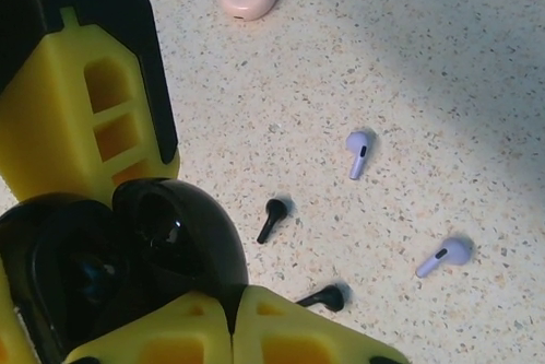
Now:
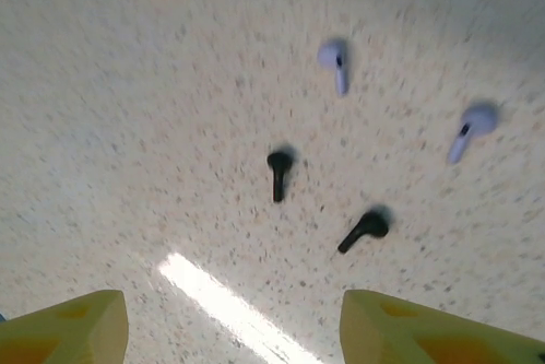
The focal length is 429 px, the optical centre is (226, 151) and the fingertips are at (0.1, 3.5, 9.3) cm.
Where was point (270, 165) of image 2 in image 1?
[268, 209]
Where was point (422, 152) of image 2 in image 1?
[398, 256]
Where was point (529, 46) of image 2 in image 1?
[519, 209]
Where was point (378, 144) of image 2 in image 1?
[365, 233]
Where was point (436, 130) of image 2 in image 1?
[417, 243]
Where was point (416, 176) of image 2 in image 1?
[385, 274]
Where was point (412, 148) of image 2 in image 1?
[392, 248]
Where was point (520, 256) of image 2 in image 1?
out of view
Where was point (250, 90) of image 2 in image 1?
[278, 138]
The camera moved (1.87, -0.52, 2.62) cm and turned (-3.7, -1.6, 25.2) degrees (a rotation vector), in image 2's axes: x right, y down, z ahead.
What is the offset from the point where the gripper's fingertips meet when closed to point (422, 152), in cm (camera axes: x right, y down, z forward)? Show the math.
In image 1: (398, 256)
Lens distortion: small
With the camera's turn undone = (398, 256) rotated by (3.7, 1.6, -25.2) degrees = (433, 143)
Shift in x = 433 - 422 = 11 px
Pixels from centre = 433 - 226 = 207 px
Depth = (focal length * move right - pixels from centre * move ahead) / shift = (429 * 1.87 - 207 * 2.62) / 11 = (802.23 - 542.34) / 11 = 259.89 / 11 = 23.6 cm
Right of the camera = (x - centre x) * depth / focal length = (422 - 226) * 23.6 / 429 = 10.8 cm
Down from the camera = (y - centre y) * depth / focal length = (152 - 151) * 23.6 / 429 = 0.1 cm
Offset = (right, down, depth) - fingertips = (10.8, 0.1, 23.6) - (0.1, 3.5, 9.3) = (10.7, -3.4, 14.3) cm
Between the fingers? no
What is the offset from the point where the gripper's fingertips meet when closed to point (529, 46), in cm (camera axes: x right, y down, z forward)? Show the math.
In image 1: (519, 209)
Lens distortion: small
With the camera's turn undone = (519, 209) rotated by (3.7, 1.6, -25.2) degrees = (528, 47)
Shift in x = 528 - 529 = -1 px, too small to triangulate
Depth by eye: about 22.1 cm
Right of the camera: about 15.8 cm
Down from the camera: about -5.5 cm
Offset = (right, down, depth) - fingertips = (15.8, -5.5, 22.1) - (0.1, 3.5, 9.3) = (15.7, -9.0, 12.8) cm
Between the fingers? no
